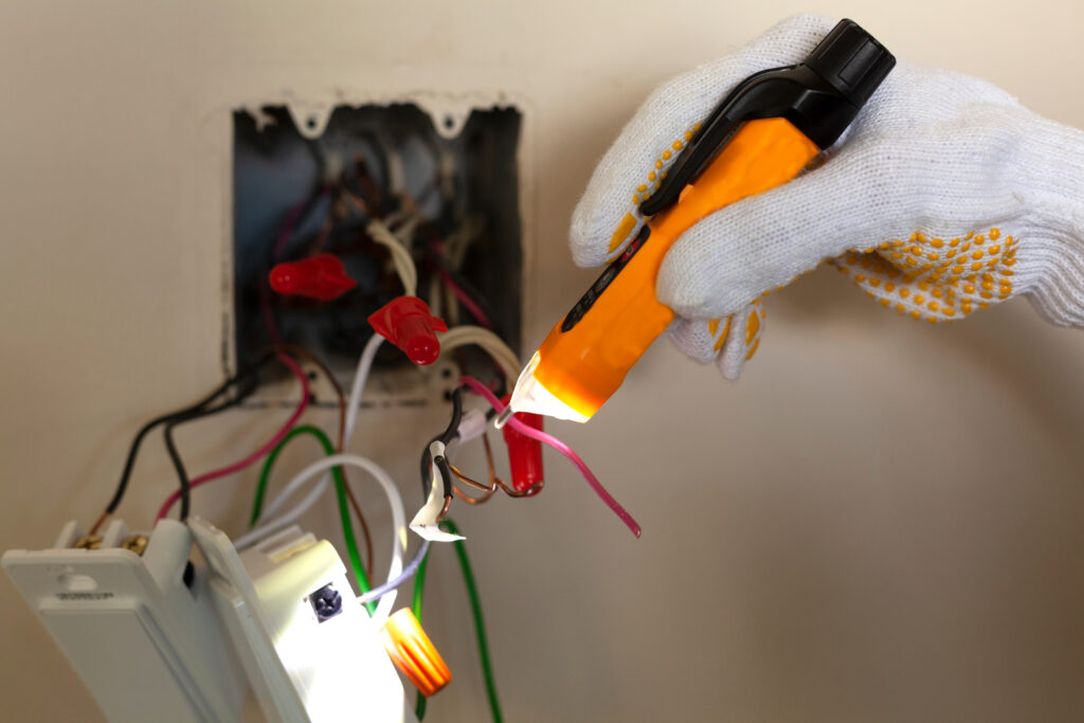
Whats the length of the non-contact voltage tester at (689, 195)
14.6 centimetres

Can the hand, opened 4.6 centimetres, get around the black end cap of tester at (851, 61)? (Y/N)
Y

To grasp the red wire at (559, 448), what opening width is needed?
0.3 centimetres

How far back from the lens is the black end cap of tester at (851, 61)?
21.4 centimetres

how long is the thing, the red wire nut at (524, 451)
2.9 centimetres

